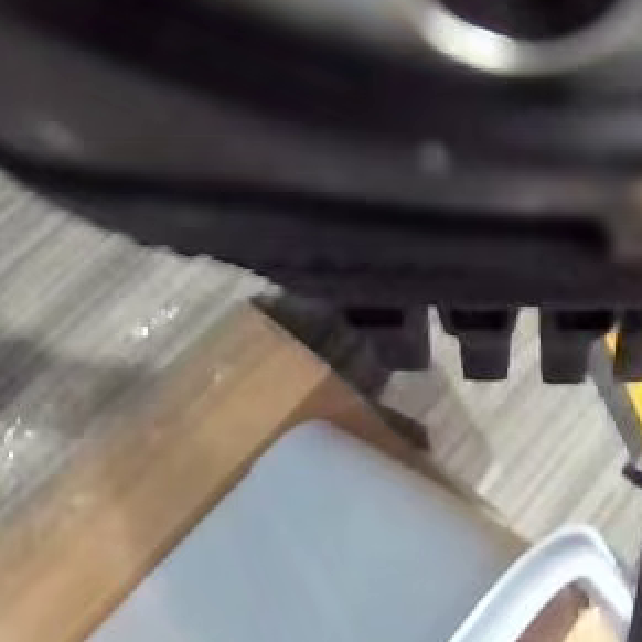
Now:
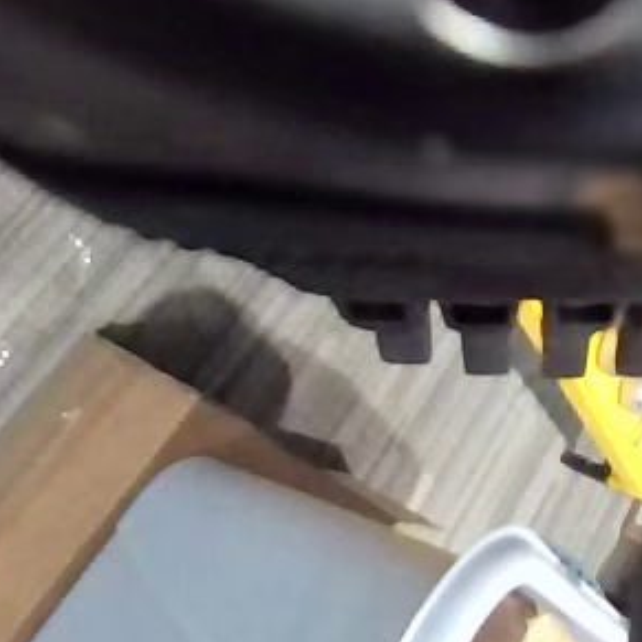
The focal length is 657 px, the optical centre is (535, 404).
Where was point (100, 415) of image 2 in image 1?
[247, 375]
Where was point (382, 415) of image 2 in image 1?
[466, 405]
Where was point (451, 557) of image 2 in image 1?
[522, 541]
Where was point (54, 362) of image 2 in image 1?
[213, 323]
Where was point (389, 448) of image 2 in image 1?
[468, 436]
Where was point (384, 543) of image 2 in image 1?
[471, 525]
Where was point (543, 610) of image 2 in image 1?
[595, 603]
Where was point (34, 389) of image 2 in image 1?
[195, 343]
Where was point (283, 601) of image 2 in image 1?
[381, 557]
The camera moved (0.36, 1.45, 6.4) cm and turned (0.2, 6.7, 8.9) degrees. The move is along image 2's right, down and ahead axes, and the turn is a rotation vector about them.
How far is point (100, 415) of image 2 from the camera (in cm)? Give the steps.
Match in image 1: (247, 375)
Lens distortion: small
Without the rotation = (247, 375) rotated by (-0.2, -6.7, -8.9) degrees = (149, 429)
Parallax in x = 149 - 100 = 49 px
Pixels from centre = 149 - 535 = -386 px
Depth = (focal length * move right - pixels from centre * move ahead) / parallax = (657 * 0.36 - (-386) * 6.4) / 49 = (236.52 - (-2470.4)) / 49 = 2706.92 / 49 = 55.2 cm
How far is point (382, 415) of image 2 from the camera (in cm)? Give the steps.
Match in image 1: (466, 405)
Lens distortion: small
Without the rotation = (466, 405) rotated by (-0.2, -6.7, -8.9) degrees = (388, 424)
Parallax in y = 424 - 415 = 9 px, too small to triangulate
Estimated depth ≈ 95.6 cm
